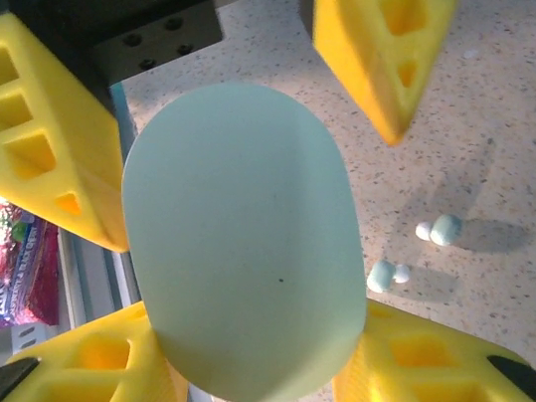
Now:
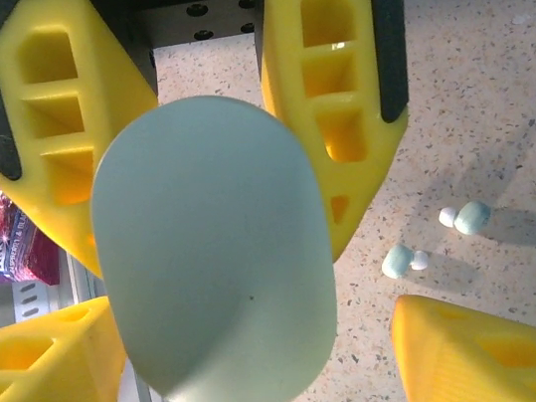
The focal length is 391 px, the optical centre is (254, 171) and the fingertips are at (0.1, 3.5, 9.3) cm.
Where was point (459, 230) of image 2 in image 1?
[436, 242]
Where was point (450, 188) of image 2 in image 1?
[424, 205]
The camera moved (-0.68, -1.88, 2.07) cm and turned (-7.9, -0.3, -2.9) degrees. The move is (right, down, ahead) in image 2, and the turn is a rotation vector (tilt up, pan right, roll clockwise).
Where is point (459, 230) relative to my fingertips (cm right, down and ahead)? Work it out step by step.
In image 1: (436, 242)
Lens distortion: small
Corrected for the turn = (436, 242) rotated by (7.9, 0.3, 2.9) degrees = (433, 196)
Parallax in y = 196 − 230 = -34 px
Pixels from centre = 196 − 171 = 25 px
Depth = (focal length × move down − pixels from centre × move ahead) / parallax = (391 × (-1.88) − 25 × 2.07) / (-34) = (-735.08 − 51.75) / (-34) = -786.83 / (-34) = 23.1 cm
Right of the camera ≈ 12.3 cm
Down from the camera ≈ 3.5 cm
From the fingertips = (right, down, depth) − fingertips = (12.3, 3.5, 23.1) − (0.1, 3.5, 9.3) = (12.2, 0.0, 13.8) cm
Would closing now pinch that exact spot? no
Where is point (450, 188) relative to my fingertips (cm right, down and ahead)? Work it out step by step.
In image 1: (424, 205)
Lens distortion: small
Corrected for the turn = (424, 205) rotated by (7.9, 0.3, 2.9) degrees = (425, 160)
Parallax in y = 160 − 188 = -28 px
Pixels from centre = 160 − 171 = -11 px
Depth = (focal length × move down − pixels from centre × move ahead) / parallax = (391 × (-1.88) − (-11) × 2.07) / (-28) = (-735.08 − (-22.77)) / (-28) = -712.31 / (-28) = 25.4 cm
Right of the camera ≈ 12.9 cm
Down from the camera ≈ 1.2 cm
From the fingertips = (right, down, depth) − fingertips = (12.9, 1.2, 25.4) − (0.1, 3.5, 9.3) = (12.8, -2.3, 16.1) cm
Would closing now pinch that exact spot? no
